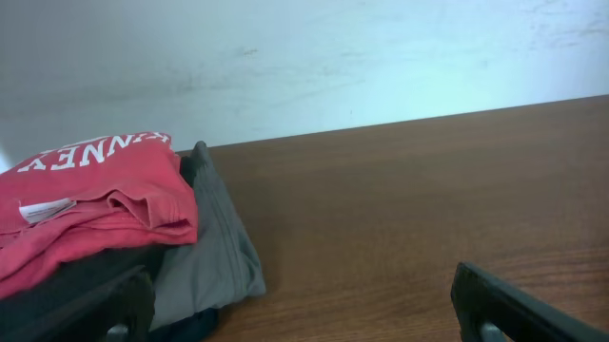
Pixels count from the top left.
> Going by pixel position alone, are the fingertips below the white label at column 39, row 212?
Yes.
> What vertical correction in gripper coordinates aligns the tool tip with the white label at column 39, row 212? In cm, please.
Down 5.7 cm.
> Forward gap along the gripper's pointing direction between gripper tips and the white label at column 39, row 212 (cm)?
12.2 cm.
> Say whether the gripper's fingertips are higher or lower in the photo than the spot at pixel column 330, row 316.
Higher.
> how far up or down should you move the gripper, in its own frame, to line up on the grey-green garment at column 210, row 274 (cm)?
Down 11.7 cm.
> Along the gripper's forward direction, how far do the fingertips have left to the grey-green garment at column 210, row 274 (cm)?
12.2 cm.
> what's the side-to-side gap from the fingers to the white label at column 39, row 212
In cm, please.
Left 20.0 cm.
